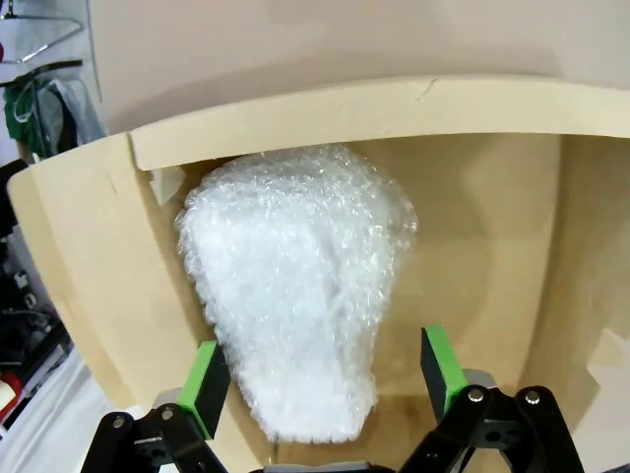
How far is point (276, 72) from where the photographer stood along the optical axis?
16.7cm

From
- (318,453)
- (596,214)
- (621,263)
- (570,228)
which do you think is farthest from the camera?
(318,453)

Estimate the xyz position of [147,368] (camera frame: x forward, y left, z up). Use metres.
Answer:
(0.168, 0.091, -0.067)

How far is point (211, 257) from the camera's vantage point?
12.2 cm

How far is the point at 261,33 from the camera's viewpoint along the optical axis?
0.16m

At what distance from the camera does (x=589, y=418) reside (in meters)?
0.13

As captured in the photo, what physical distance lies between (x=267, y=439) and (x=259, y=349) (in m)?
0.09

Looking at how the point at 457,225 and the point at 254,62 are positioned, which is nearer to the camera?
the point at 254,62

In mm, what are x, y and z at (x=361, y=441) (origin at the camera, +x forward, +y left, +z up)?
(231, -32, -145)

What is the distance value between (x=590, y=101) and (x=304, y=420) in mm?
170

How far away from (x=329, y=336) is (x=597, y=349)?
13.3 cm

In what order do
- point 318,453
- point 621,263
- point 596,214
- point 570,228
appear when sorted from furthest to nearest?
point 318,453
point 570,228
point 596,214
point 621,263

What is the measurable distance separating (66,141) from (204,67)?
3.998 ft

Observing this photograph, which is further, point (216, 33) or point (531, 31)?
point (216, 33)

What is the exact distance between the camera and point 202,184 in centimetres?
11.8

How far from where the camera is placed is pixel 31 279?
163.0 centimetres

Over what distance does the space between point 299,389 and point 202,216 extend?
8.4 centimetres

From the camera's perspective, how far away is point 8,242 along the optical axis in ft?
5.07

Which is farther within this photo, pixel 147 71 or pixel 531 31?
pixel 147 71

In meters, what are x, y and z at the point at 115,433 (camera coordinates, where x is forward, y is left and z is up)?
(0.083, 0.059, -0.056)

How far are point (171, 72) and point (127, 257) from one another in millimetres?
110

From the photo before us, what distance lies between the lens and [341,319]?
0.13m

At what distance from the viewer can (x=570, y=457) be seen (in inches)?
2.45
